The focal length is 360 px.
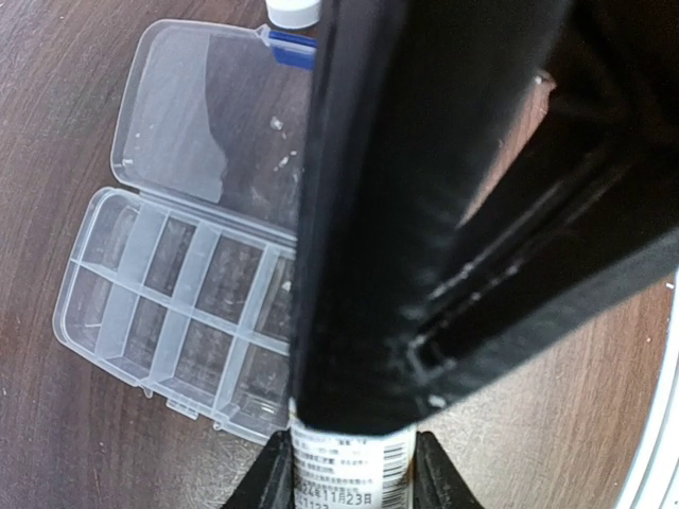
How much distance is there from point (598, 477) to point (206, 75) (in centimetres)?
26.5

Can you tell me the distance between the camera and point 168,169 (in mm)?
134

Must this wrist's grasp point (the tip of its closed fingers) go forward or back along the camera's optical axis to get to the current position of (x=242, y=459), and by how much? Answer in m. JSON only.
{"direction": "forward", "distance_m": 0.027}

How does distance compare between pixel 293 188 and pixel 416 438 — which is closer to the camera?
pixel 416 438

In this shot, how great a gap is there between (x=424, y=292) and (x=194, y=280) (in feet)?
0.389

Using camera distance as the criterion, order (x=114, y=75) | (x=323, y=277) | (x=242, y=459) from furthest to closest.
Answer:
1. (x=114, y=75)
2. (x=242, y=459)
3. (x=323, y=277)

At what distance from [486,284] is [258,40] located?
6.38 inches

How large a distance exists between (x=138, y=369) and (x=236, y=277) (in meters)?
0.057

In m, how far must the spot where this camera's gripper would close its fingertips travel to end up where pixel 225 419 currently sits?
0.056

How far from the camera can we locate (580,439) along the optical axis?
123 millimetres

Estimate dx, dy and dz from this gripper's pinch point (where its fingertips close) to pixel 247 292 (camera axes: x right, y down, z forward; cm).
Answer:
(-3.9, -4.3, 3.5)

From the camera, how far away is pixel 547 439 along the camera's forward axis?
0.123 metres

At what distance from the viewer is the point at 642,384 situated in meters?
0.127

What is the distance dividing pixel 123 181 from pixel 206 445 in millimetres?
117

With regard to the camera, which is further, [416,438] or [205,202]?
[205,202]

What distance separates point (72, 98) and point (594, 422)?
307mm

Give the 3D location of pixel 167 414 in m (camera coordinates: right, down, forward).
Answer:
(-0.072, 0.059, 0.121)

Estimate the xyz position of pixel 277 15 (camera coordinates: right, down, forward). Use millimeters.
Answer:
(-34, -119, 139)

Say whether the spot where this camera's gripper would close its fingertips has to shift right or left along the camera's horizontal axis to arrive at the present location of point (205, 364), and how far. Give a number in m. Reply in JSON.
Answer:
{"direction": "left", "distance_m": 0.055}

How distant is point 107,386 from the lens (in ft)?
0.398

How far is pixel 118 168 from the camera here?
13.4cm

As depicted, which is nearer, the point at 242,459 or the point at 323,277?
the point at 323,277

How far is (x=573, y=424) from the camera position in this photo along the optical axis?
124 mm

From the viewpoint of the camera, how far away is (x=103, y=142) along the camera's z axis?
0.136 m

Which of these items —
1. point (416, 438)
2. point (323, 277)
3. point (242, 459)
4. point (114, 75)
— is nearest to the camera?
point (323, 277)

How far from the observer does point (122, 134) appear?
0.136m

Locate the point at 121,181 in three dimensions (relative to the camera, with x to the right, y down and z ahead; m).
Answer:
(-0.100, -0.037, 0.133)
